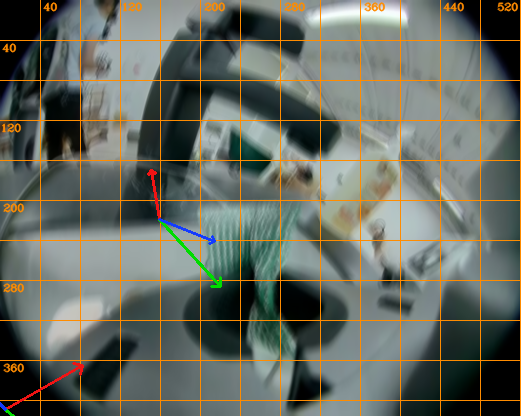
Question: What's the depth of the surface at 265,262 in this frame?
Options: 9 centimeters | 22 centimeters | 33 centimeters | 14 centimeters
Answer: 9 centimeters

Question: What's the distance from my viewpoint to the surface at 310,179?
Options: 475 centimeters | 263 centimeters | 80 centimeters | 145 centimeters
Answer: 263 centimeters

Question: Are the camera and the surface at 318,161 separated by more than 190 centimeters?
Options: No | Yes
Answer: Yes

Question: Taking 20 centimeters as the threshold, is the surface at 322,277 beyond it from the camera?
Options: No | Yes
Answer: No

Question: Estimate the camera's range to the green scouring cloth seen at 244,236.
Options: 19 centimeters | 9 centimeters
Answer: 9 centimeters

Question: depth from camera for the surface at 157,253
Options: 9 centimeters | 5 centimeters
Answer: 9 centimeters

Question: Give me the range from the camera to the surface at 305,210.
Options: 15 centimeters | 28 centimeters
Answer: 28 centimeters

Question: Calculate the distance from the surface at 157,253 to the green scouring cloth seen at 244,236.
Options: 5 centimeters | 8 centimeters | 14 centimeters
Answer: 8 centimeters

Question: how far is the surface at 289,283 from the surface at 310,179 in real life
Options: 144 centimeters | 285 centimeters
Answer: 285 centimeters

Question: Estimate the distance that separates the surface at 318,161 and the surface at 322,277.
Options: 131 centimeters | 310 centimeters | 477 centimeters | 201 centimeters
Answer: 477 centimeters

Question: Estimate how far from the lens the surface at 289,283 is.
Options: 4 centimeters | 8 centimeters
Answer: 8 centimeters

